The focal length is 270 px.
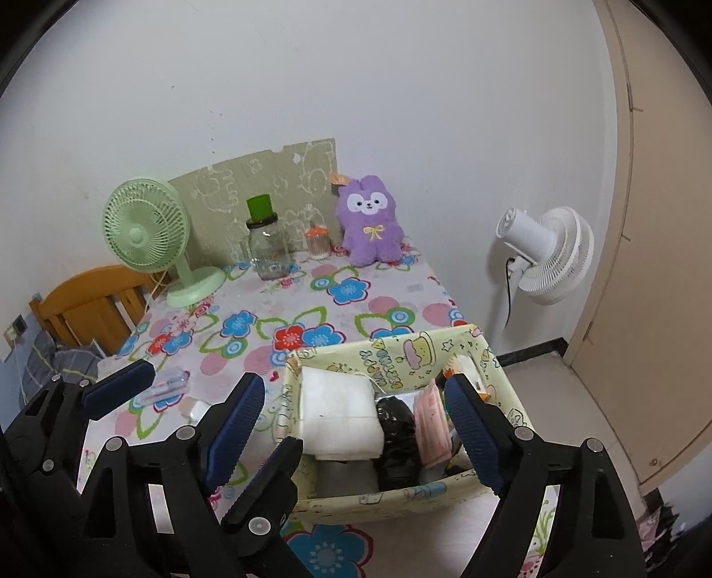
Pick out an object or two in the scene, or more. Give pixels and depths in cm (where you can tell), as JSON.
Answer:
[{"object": "wooden chair", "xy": [89, 307]}, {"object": "white floor fan", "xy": [548, 254], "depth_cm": 57.2}, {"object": "folded white towel", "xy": [338, 414], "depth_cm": 22.5}, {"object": "purple plush bunny", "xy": [372, 222], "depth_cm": 57.4}, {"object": "clear plastic packet", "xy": [167, 385]}, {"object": "yellow cartoon-print fabric basket", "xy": [427, 356], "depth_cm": 27.4}]

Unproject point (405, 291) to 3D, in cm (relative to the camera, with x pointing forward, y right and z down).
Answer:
(50.8, 9.6, -2.6)

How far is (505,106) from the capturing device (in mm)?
523

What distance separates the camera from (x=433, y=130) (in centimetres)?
57.3

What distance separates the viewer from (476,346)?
0.831ft

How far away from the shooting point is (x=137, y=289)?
69.1cm

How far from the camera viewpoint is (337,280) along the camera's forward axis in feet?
1.848

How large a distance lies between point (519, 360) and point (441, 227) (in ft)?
2.863

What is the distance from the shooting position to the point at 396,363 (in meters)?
0.277

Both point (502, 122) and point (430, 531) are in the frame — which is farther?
point (502, 122)

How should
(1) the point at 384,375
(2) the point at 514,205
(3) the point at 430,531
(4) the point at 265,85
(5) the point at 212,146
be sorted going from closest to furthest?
1. (3) the point at 430,531
2. (1) the point at 384,375
3. (4) the point at 265,85
4. (5) the point at 212,146
5. (2) the point at 514,205

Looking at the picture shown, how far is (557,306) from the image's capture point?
3.200 feet

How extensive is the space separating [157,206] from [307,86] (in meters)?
0.427

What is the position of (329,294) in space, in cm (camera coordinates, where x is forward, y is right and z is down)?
(52.4, -4.6, -2.0)

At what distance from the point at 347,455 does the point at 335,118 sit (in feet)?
2.163

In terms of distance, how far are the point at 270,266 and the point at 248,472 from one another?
1.425ft

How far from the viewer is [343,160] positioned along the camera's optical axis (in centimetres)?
60.4

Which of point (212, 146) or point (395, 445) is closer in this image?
point (395, 445)
